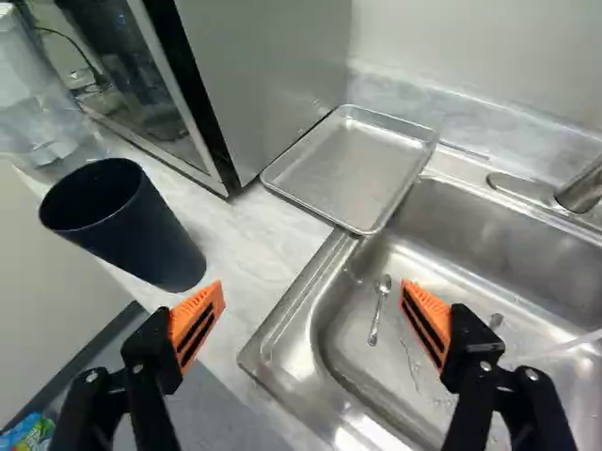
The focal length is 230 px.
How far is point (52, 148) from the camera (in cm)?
34.5
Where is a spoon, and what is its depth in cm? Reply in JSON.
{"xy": [383, 286], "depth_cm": 52.2}
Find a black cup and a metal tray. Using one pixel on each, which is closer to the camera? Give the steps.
Black cup: at (105, 207), depth ~ 24.4 cm
Metal tray: at (350, 171), depth ~ 44.8 cm
Depths: 24.4 < 44.8
Closer: black cup
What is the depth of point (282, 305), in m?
0.306
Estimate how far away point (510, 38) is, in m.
0.352
